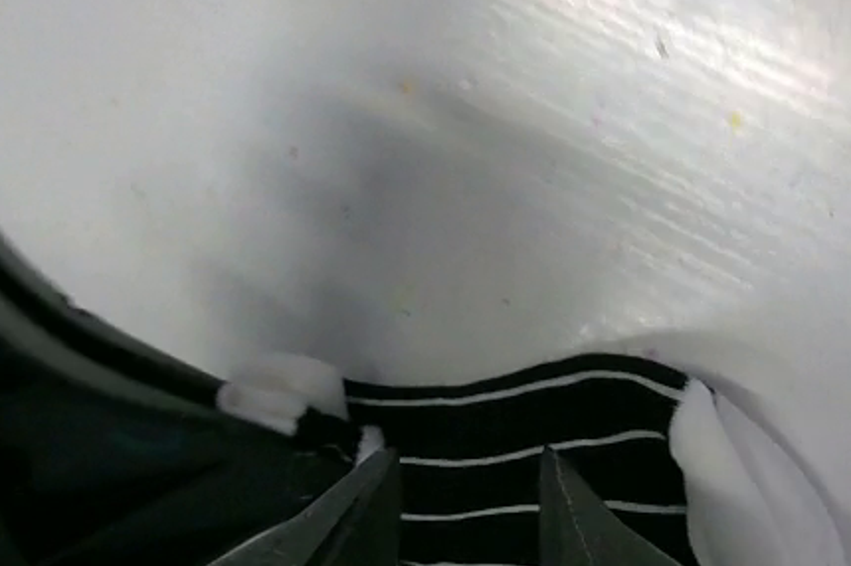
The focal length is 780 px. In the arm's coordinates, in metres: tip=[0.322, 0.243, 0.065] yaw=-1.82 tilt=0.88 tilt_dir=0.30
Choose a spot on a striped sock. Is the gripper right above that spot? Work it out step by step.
Striped sock: at (499, 428)
Spot straight below the gripper: (587, 422)
Offset right in the image ~ -0.026 m
Offset up in the image ~ -0.004 m
Image right, in the arm's axes = (cos(yaw), sin(yaw)) = (cos(-1.82), sin(-1.82)) = (-0.247, -0.969)
Image up, in the arm's axes = (-sin(yaw), cos(yaw)) = (0.969, -0.247)
Move = offset right * image right + offset up * image up = -0.026 * (-0.247, -0.969) + (-0.004) * (0.969, -0.247) = (0.003, 0.026) m
New position = tip + move = (0.322, 0.243) + (0.003, 0.026) = (0.325, 0.269) m
Length of the move = sqrt(0.003**2 + 0.026**2) = 0.026 m
Lined up (within 0.02 m)? 0.026 >= 0.02, so no
